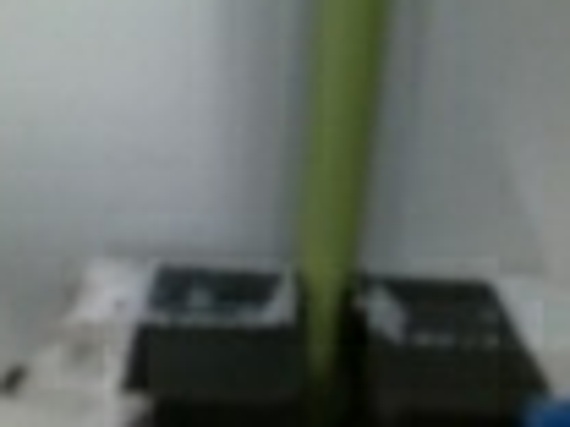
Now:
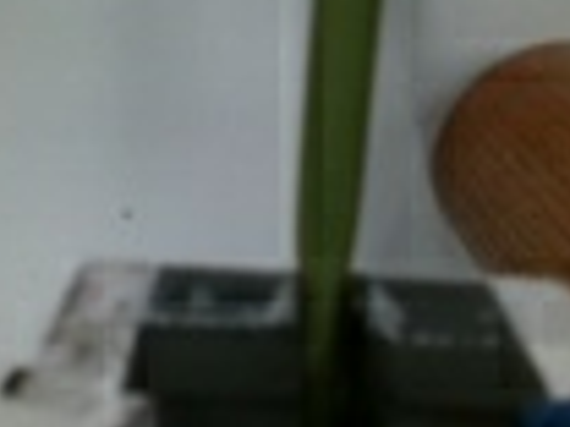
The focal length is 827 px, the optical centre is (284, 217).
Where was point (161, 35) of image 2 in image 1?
out of view
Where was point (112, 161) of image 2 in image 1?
out of view
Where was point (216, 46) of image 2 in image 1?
out of view
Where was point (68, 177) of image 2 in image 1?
out of view
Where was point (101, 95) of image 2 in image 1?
out of view
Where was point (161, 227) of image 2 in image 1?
out of view
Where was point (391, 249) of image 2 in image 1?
out of view
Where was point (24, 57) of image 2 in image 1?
out of view
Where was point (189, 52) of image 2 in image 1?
out of view
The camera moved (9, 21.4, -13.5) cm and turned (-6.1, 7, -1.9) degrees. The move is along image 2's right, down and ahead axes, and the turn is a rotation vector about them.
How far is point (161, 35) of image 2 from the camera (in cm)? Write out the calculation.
Same point in image 1: out of view, so can't triangulate
Estimated depth ~ 28.0 cm
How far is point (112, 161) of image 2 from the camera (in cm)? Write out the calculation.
Same point in image 1: out of view, so can't triangulate
Estimated depth ~ 29.6 cm
